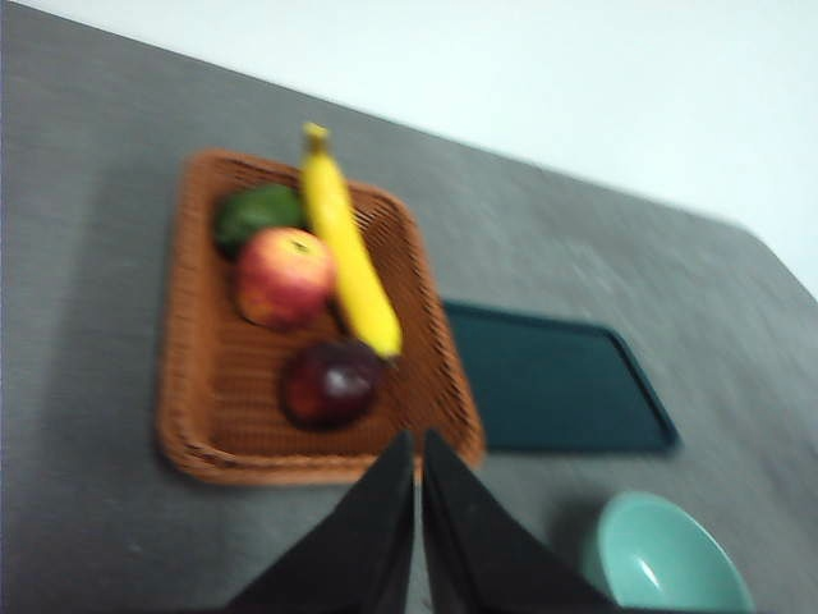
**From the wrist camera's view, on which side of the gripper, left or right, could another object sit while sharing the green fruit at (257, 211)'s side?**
left

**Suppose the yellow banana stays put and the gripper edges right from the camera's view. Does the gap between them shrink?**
no

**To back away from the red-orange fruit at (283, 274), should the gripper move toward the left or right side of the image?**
right

